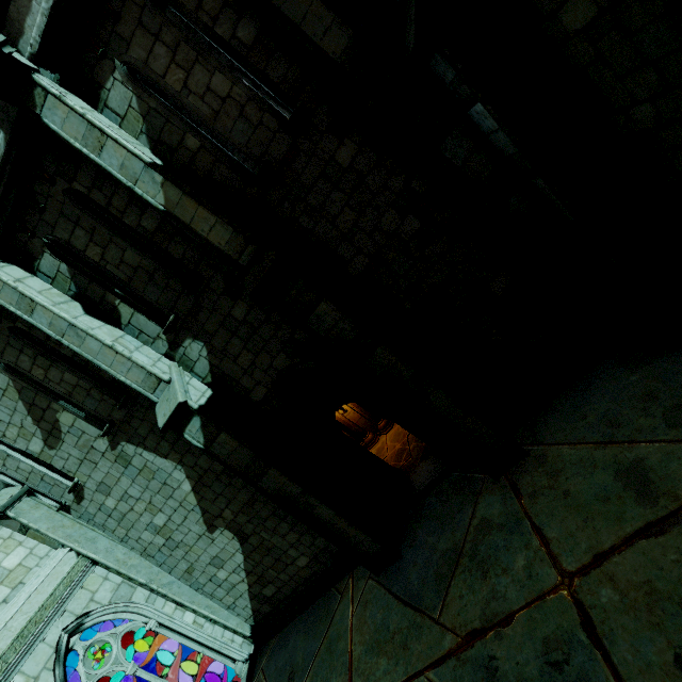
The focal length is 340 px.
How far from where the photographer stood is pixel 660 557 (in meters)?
3.57

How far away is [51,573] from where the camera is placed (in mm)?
7551

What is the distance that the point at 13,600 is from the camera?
23.0 feet

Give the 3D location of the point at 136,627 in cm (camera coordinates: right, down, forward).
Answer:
(-482, 676, 806)

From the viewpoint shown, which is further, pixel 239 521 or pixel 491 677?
pixel 239 521

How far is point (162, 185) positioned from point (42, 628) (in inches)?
353

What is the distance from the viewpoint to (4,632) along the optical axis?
652 cm

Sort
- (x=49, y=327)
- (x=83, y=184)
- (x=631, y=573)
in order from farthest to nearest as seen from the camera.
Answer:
(x=49, y=327) → (x=83, y=184) → (x=631, y=573)

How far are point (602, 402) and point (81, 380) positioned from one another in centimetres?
957

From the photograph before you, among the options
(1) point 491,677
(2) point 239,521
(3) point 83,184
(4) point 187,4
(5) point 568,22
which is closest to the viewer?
(5) point 568,22

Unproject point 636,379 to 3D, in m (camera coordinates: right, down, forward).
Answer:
(4.27, 0.56, 4.93)

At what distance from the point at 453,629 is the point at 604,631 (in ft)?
6.91

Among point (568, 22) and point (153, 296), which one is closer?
point (568, 22)

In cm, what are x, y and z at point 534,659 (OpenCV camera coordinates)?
(223, 367, 393)

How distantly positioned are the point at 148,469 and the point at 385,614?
19.0 feet

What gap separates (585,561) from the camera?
410 centimetres

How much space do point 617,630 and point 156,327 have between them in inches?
308

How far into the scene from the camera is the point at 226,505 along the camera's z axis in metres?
7.86

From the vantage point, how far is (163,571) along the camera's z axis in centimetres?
880

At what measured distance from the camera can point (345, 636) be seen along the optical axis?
21.8 ft

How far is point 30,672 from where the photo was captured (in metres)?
6.43

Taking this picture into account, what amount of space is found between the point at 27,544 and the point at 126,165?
885cm

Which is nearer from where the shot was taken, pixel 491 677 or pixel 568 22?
pixel 568 22
